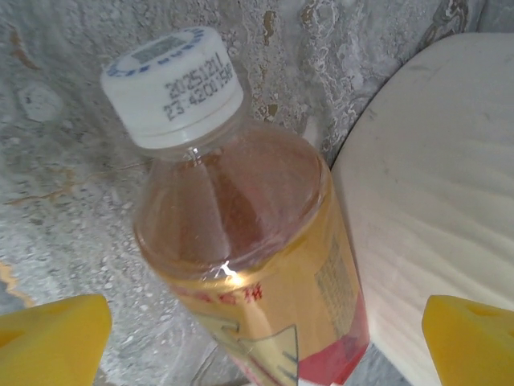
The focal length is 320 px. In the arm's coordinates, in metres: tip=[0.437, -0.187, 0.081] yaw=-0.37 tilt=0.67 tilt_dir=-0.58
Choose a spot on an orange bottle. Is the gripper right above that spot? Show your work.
Orange bottle: pixel (239, 225)
Where the gripper would land: (265, 312)
Offset right in the image: about -0.001 m
Offset up in the image: about 0.027 m
Image right, in the arm's axes = (cos(yaw), sin(yaw)) = (cos(-0.37), sin(-0.37)) = (0.932, -0.362)
Image up, in the arm's axes = (-sin(yaw), cos(yaw)) = (0.362, 0.932)
Move = offset right * image right + offset up * image up = -0.001 * (0.932, -0.362) + 0.027 * (0.362, 0.932) = (0.009, 0.026) m
New position = tip + move = (0.437, -0.187) + (0.009, 0.026) = (0.446, -0.161) m
Length of the move = sqrt(0.009^2 + 0.026^2) = 0.028 m
Lined up (within 0.02 m)? 0.028 >= 0.02, so no
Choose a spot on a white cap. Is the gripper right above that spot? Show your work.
White cap: pixel (173, 88)
Where the gripper would land: (265, 312)
Offset right in the image: about -0.011 m
Offset up in the image: about 0.063 m
Image right, in the arm's axes = (cos(yaw), sin(yaw)) = (cos(-0.37), sin(-0.37)) = (0.932, -0.362)
Image up, in the arm's axes = (-sin(yaw), cos(yaw)) = (0.362, 0.932)
Move = offset right * image right + offset up * image up = -0.011 * (0.932, -0.362) + 0.063 * (0.362, 0.932) = (0.013, 0.063) m
New position = tip + move = (0.437, -0.187) + (0.013, 0.063) = (0.450, -0.124) m
Length of the move = sqrt(0.013^2 + 0.063^2) = 0.064 m
Lined up (within 0.02 m)? 0.064 >= 0.02, so no
